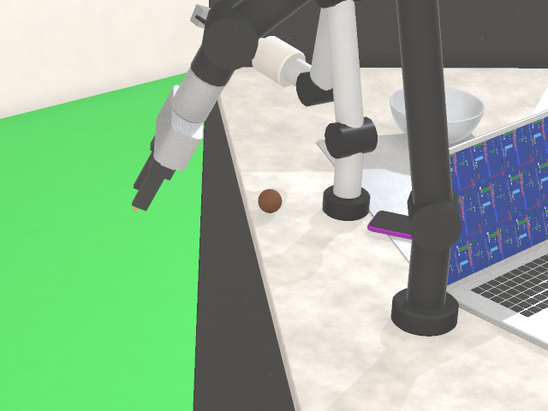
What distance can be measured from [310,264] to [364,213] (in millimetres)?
195

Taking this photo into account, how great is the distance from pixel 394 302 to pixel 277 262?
0.815 ft

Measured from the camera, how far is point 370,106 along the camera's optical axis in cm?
357.8

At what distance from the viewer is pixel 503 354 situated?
108.23 inches

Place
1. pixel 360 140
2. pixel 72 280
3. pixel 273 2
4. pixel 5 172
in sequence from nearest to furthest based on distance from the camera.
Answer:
1. pixel 273 2
2. pixel 360 140
3. pixel 72 280
4. pixel 5 172

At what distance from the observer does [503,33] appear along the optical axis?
12.352ft

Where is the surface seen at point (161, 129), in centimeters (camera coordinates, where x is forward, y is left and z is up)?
(266.7, 15.9, 10.7)

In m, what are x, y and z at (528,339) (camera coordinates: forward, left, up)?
(2.784, -0.375, -0.197)

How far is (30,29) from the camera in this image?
561.5 centimetres

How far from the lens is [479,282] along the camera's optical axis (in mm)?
2924

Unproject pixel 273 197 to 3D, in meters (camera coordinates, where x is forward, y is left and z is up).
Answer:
(3.112, 0.001, 0.013)

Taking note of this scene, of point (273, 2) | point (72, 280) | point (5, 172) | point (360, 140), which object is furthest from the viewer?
point (5, 172)

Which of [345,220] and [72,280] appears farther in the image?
[72,280]

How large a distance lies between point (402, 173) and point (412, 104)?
0.654 metres

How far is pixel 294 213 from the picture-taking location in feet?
10.296

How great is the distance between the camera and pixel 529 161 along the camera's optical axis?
3.016 meters

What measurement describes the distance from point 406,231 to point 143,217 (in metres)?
2.109

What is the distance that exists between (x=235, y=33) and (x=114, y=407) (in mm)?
1835

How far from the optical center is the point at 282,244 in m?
3.033

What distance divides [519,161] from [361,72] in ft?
2.600

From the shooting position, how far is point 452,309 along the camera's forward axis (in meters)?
2.790

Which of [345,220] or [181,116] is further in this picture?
[345,220]
